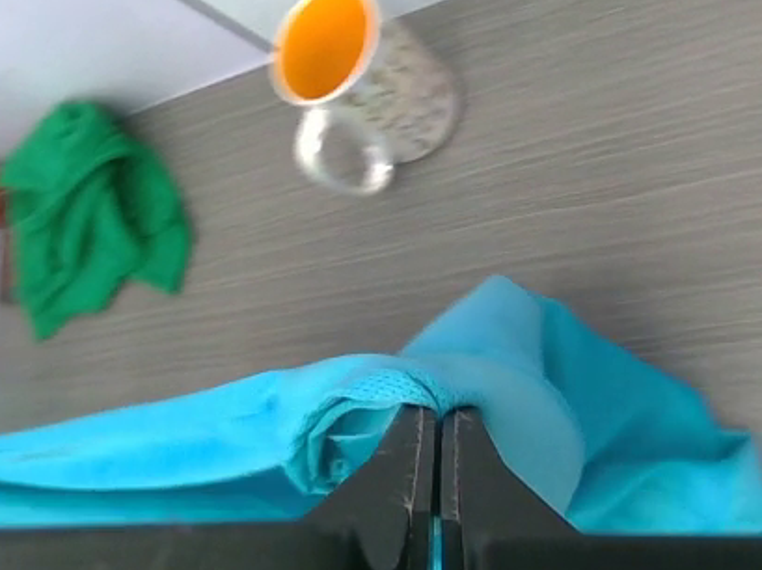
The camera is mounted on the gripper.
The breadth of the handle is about 0.05 metres.
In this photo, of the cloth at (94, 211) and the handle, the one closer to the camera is the handle.
